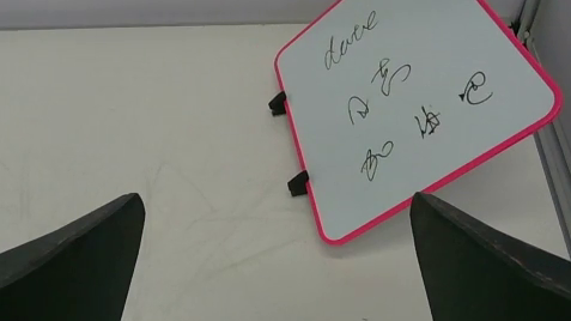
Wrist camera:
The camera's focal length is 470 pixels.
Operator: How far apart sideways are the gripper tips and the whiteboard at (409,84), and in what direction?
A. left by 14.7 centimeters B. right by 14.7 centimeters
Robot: B. right by 14.7 centimeters
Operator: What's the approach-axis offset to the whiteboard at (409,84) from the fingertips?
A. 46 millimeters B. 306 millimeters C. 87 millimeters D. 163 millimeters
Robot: B. 306 millimeters
